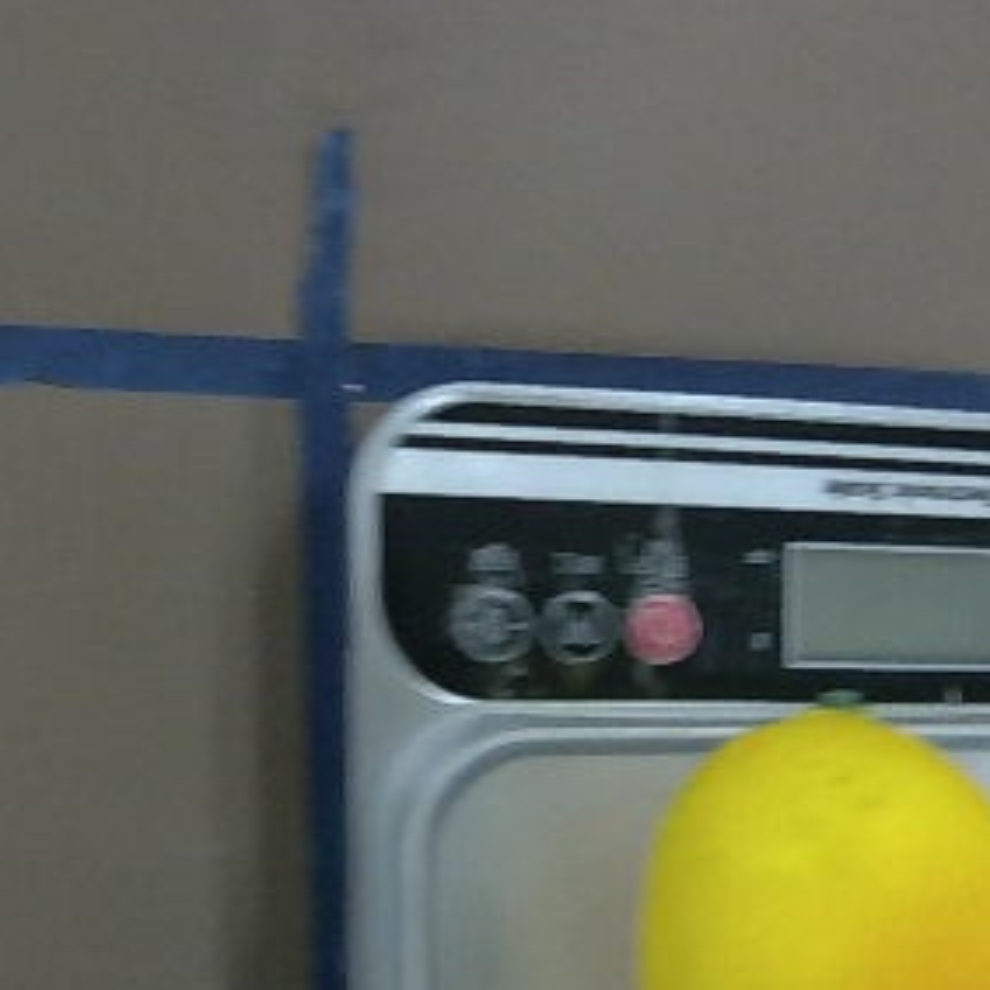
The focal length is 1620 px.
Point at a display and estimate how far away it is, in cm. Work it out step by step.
Position in the image: (921, 606)
Edge pixels: (925, 547), (925, 669)
Span in the image = 669 - 547 = 122 px
Real span ≈ 2.2 cm
Depth = focal length × real span / span in the image = 1620 × 2.2 / 122 = 29.2 cm
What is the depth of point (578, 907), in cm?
25.6
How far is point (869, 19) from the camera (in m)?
0.300
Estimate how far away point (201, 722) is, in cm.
27.3
